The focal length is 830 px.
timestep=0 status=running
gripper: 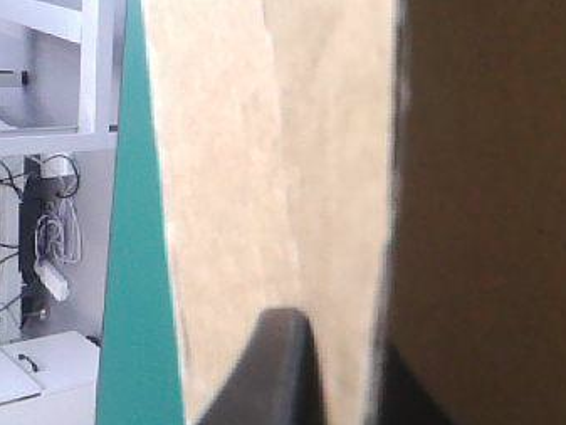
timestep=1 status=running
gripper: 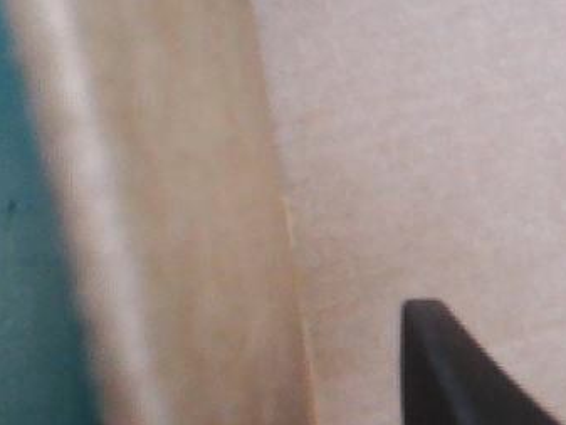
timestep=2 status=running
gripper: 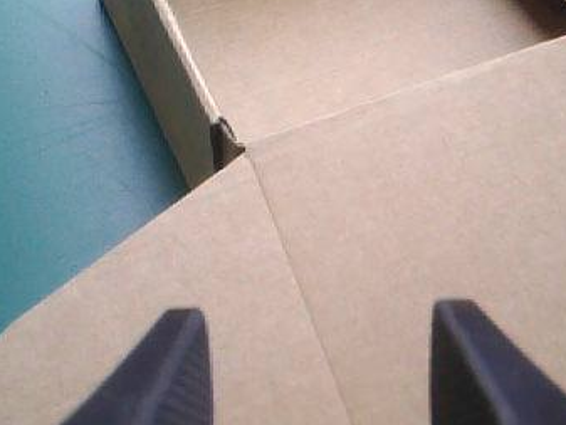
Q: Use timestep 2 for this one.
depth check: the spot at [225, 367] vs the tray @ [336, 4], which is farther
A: the tray @ [336, 4]
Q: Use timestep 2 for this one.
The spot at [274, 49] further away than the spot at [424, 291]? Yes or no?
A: yes
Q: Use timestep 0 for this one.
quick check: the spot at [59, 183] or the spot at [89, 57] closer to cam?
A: the spot at [89, 57]
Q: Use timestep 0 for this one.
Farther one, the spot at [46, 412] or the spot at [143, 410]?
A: the spot at [46, 412]
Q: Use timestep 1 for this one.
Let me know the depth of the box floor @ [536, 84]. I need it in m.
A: 0.15 m
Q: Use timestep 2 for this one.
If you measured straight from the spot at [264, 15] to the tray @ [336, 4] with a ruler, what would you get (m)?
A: 0.04 m
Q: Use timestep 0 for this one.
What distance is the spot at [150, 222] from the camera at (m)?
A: 0.50 m
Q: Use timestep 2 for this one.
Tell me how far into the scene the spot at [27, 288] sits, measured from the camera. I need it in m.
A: 0.35 m
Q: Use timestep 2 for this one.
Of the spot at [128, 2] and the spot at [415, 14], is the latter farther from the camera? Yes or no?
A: yes
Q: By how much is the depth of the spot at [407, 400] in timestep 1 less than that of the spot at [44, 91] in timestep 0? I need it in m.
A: 1.72 m
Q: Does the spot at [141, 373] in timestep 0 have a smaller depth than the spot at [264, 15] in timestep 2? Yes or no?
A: no
